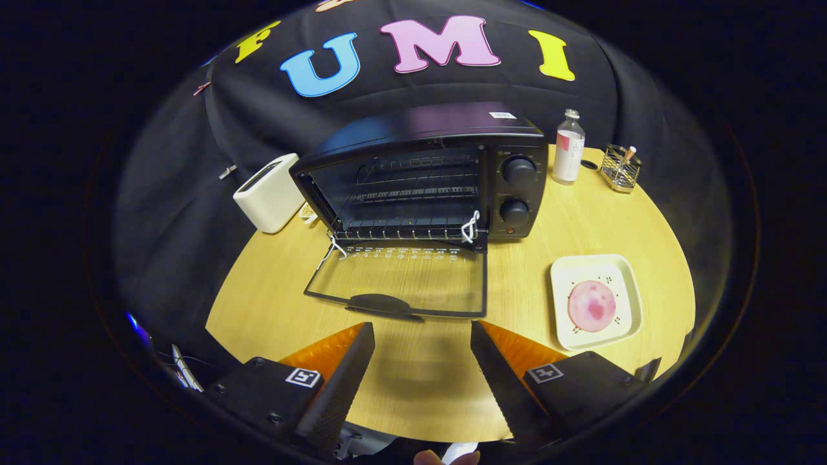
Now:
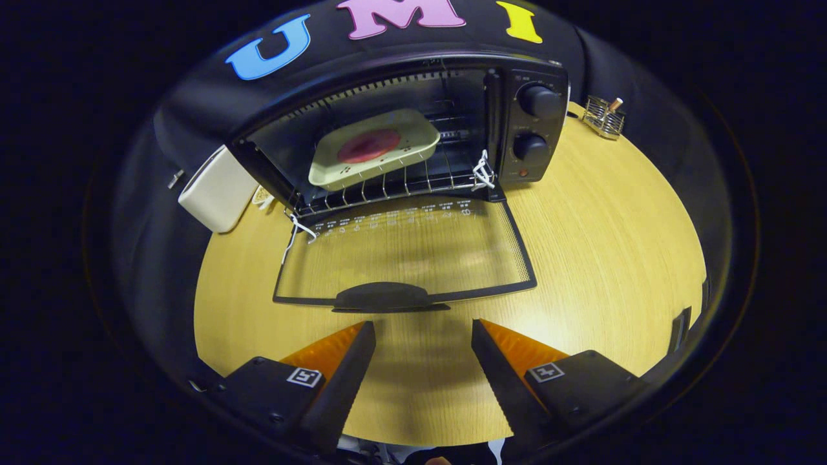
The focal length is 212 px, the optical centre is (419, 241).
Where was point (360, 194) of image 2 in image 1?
[382, 232]
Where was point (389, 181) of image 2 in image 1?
[403, 225]
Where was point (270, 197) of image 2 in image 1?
[315, 215]
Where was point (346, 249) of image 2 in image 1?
[366, 269]
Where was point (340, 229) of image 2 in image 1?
[364, 254]
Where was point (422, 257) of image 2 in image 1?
[417, 284]
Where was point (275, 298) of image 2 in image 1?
[306, 292]
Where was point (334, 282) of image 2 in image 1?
[352, 291]
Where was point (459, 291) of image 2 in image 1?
[435, 313]
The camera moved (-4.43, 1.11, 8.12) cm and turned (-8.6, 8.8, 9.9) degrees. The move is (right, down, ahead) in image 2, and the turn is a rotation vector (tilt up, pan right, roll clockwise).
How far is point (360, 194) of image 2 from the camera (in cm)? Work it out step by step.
In image 1: (382, 232)
Lens distortion: too large to triangulate
Depth by eye ≈ 22.8 cm
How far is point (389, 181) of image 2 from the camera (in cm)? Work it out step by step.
In image 1: (403, 225)
Lens distortion: too large to triangulate
Depth by eye ≈ 22.9 cm
